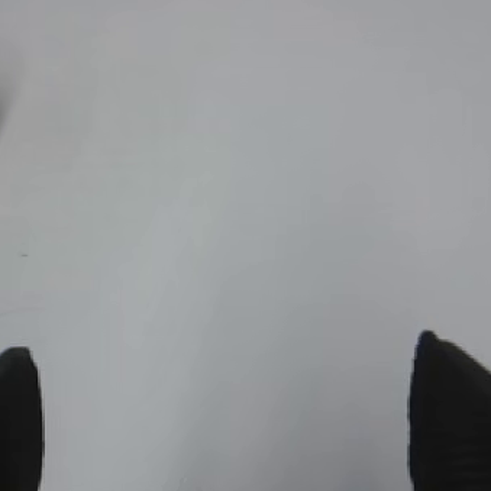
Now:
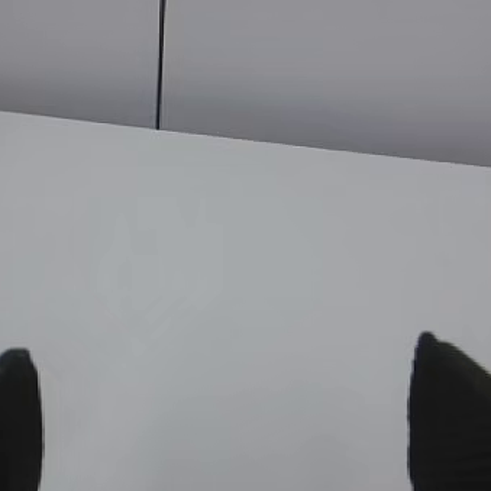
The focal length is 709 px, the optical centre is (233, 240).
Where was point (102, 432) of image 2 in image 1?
[196, 129]
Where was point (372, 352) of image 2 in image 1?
[423, 73]
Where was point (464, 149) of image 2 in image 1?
out of view
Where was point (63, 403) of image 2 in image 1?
[164, 108]
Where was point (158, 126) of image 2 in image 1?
out of view
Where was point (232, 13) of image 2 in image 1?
out of view
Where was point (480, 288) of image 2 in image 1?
out of view
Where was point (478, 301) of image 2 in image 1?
out of view
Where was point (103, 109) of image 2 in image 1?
out of view
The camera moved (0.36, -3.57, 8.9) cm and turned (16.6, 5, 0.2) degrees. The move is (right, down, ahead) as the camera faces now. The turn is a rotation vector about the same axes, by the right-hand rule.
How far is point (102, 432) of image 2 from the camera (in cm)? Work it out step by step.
Match in image 1: (196, 129)
Lens distortion: small
Without the rotation = (196, 129) rotated by (-16.6, -5, -0.2) degrees = (133, 336)
Parallax in y = 336 - 432 = -96 px
Pixels from centre = 336 - 240 = 96 px
Depth = (focal length * move down - pixels from centre * move ahead) / parallax = (709 * (-3.57) - 96 * 8.9) / (-96) = (-2531.13 - 854.4) / (-96) = -3385.53 / (-96) = 35.3 cm
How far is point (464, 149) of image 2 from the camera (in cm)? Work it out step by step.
Match in image 1: out of view, so can't triangulate
Depth ≈ 67.5 cm
